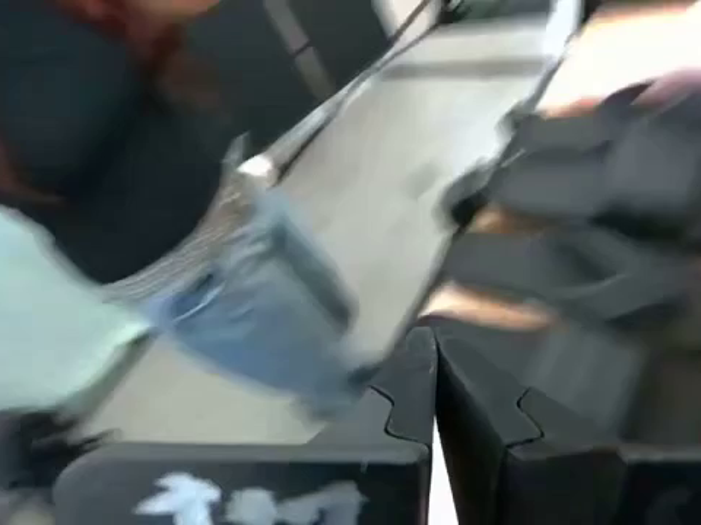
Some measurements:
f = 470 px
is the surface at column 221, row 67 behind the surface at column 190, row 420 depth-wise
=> yes
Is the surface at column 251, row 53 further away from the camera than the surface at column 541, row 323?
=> yes
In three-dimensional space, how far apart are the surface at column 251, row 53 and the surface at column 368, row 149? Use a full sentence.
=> The straight-line distance between the surface at column 251, row 53 and the surface at column 368, row 149 is 0.68 m.
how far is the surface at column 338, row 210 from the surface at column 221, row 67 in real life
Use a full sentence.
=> Between the surface at column 221, row 67 and the surface at column 338, row 210, the distance is 0.83 m.
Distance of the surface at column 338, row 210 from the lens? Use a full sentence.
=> The photo places the surface at column 338, row 210 at a depth of 1.92 m.
